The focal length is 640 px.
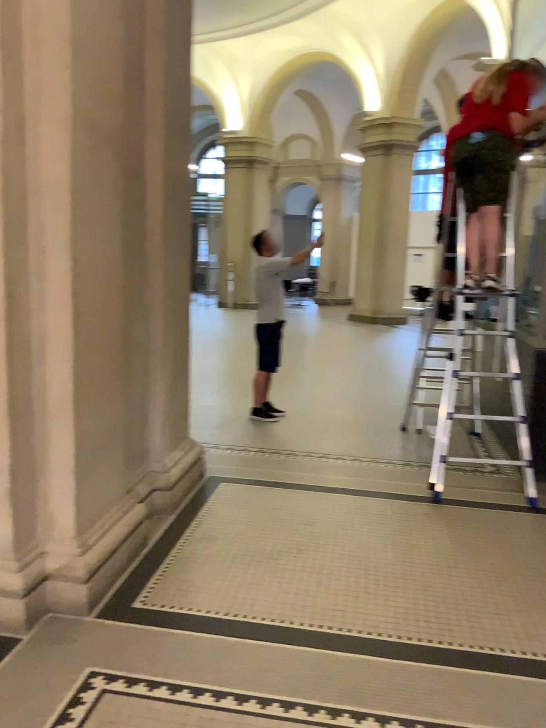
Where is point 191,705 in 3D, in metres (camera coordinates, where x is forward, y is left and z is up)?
(2.17, 0.27, -1.15)

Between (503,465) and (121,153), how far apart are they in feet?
9.79

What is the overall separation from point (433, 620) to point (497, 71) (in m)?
3.32

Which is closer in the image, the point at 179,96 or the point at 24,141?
the point at 24,141

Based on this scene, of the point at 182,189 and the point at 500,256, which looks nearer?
the point at 182,189

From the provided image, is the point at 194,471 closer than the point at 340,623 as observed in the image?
No

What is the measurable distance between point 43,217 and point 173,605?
5.57ft

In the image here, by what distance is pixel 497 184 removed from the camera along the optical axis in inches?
166

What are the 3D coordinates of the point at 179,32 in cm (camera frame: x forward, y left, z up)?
(366, 53, 189)

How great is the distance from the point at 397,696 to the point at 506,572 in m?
1.17

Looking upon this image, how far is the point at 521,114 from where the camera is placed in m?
4.05

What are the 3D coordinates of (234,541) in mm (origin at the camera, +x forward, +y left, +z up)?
(3416, 207, -941)

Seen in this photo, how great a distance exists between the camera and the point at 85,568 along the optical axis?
2694 millimetres

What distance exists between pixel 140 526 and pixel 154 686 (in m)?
1.12

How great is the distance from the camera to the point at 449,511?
155 inches

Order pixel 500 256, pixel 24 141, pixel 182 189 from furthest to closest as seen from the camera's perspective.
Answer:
pixel 500 256
pixel 182 189
pixel 24 141

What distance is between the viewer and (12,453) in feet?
8.35

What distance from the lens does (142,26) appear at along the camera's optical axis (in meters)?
3.30

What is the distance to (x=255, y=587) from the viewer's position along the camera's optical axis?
9.66ft

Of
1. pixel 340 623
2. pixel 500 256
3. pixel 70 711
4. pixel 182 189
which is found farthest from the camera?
pixel 500 256

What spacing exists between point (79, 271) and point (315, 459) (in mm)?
2652

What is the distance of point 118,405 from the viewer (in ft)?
10.4

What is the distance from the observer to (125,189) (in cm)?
324
